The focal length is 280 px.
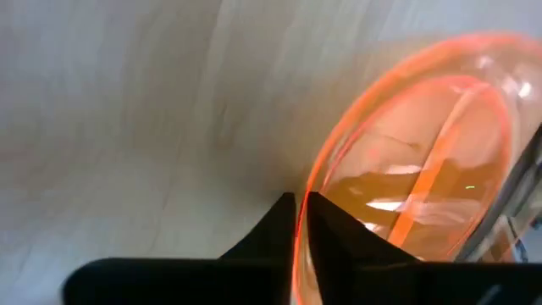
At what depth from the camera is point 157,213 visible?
106mm

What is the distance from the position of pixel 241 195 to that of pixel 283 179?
0.064ft

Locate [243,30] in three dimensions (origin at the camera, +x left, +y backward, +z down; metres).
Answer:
(0.010, -0.090, -0.041)

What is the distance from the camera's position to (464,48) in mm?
126

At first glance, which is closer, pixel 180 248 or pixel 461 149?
pixel 180 248

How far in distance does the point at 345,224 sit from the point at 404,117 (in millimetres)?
72

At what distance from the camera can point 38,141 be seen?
0.271 ft

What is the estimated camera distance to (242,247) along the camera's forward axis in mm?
63

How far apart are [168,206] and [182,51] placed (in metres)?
0.058

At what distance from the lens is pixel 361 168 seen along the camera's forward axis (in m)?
0.125

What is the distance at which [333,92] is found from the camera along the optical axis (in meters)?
0.112

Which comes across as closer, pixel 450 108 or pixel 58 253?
pixel 58 253

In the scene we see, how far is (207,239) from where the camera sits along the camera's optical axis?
12.0 centimetres

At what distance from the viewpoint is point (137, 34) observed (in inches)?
3.14

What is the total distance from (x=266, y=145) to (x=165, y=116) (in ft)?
0.129

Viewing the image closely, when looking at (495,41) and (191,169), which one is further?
(495,41)

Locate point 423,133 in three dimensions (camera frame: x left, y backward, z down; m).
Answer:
(-0.071, -0.129, -0.010)
